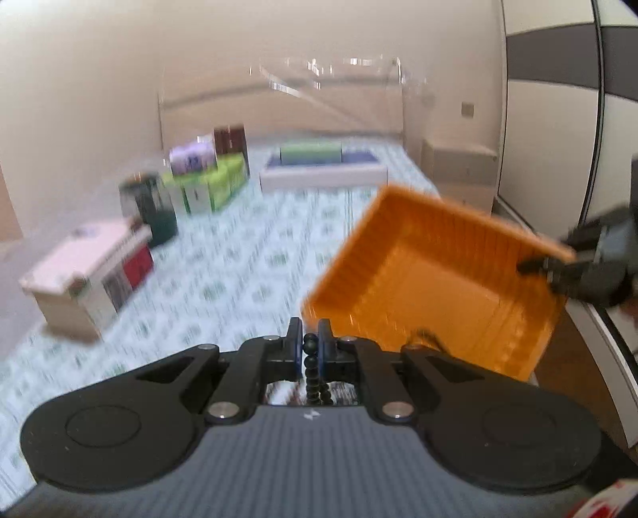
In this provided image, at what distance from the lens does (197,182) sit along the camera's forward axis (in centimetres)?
68.5

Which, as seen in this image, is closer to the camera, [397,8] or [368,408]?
[368,408]

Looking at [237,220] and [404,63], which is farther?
[404,63]

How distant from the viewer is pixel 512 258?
266 millimetres

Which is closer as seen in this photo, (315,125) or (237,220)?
(237,220)

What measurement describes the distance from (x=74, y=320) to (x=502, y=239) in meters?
0.589

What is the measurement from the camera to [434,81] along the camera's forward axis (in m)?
1.426

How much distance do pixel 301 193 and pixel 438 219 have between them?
1.623 feet

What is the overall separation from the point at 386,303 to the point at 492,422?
32.4cm

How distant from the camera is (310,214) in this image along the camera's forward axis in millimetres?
667

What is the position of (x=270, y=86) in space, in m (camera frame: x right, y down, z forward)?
(-0.241, -0.959, 1.516)

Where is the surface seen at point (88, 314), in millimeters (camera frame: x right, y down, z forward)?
(-334, 92, 346)

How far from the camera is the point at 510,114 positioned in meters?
1.344

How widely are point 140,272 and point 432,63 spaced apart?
1759mm

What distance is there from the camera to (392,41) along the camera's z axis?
1.336 m

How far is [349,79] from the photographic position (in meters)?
1.447

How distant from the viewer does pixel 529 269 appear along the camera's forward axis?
0.243 meters

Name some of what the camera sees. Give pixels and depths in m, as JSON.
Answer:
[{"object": "orange tray", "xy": [431, 287], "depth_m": 0.340}]
